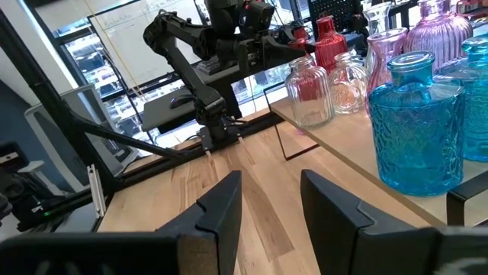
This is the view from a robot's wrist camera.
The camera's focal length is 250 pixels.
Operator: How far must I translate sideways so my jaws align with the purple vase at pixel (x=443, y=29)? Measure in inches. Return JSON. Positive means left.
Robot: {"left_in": -7.5}
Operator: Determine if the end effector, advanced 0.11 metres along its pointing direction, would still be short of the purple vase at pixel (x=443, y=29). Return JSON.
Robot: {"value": true}
